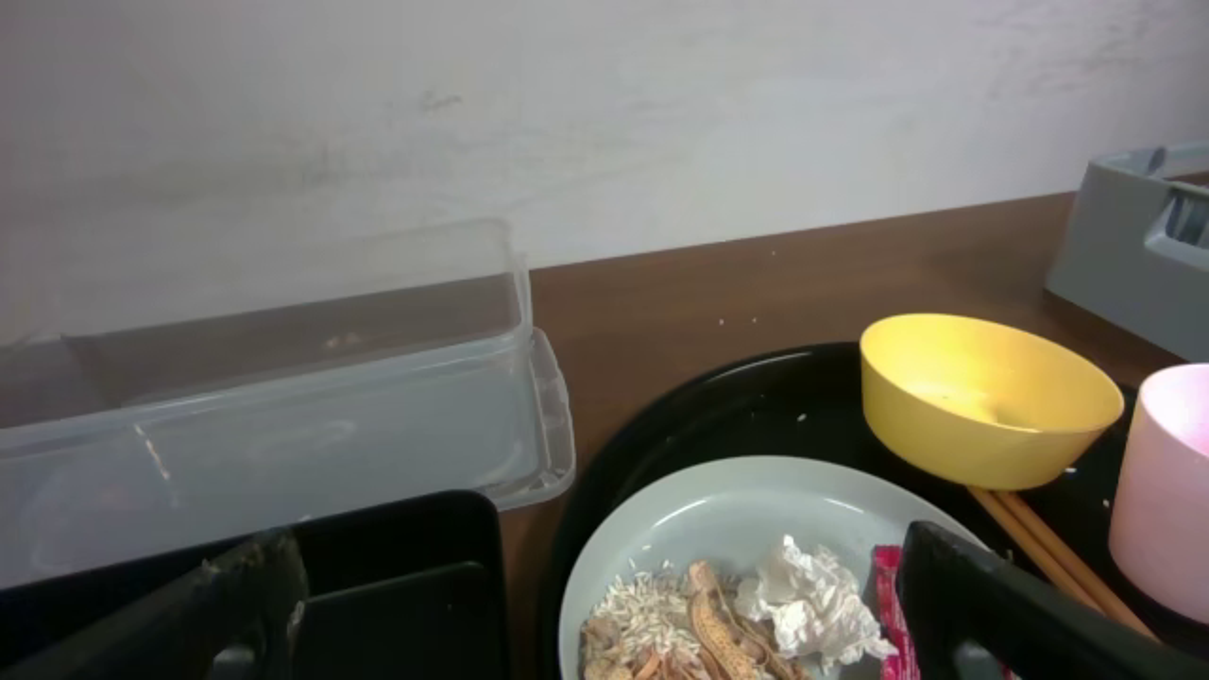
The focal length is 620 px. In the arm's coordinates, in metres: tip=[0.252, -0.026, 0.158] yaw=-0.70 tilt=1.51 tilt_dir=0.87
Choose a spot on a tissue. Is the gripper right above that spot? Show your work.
Tissue: pixel (800, 594)
Spot straight below the gripper: below the image
Offset right in the image ≈ 0.069 m
Offset up in the image ≈ 0.104 m
Image right, in the arm's axes = (cos(yaw), sin(yaw)) = (cos(-0.70), sin(-0.70)) = (0.765, -0.644)
Image up, in the arm's axes = (-sin(yaw), cos(yaw)) = (0.644, 0.765)
Move = offset right × image right + offset up × image up = 0.069 × (0.765, -0.644) + 0.104 × (0.644, 0.765) = (0.120, 0.035) m
New position = tip + move = (0.252, -0.026) + (0.120, 0.035) = (0.372, 0.009) m
Distance to move = √(0.120² + 0.035²) = 0.125 m
Lined up (within 0.02 m)? 0.125 ≥ 0.02, so no
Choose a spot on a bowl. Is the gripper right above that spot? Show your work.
Bowl: pixel (992, 405)
Spot straight below the gripper: below the image
Offset right in the image ≈ 0.212 m
Offset up in the image ≈ 0.223 m
Image right, in the arm's axes = (cos(yaw), sin(yaw)) = (cos(-0.70), sin(-0.70)) = (0.765, -0.644)
Image up, in the arm's axes = (-sin(yaw), cos(yaw)) = (0.644, 0.765)
Move = offset right × image right + offset up × image up = 0.212 × (0.765, -0.644) + 0.223 × (0.644, 0.765) = (0.306, 0.034) m
New position = tip + move = (0.252, -0.026) + (0.306, 0.034) = (0.558, 0.008) m
Distance to move = √(0.306² + 0.034²) = 0.308 m
Lined up (within 0.02 m)? 0.308 ≥ 0.02, so no
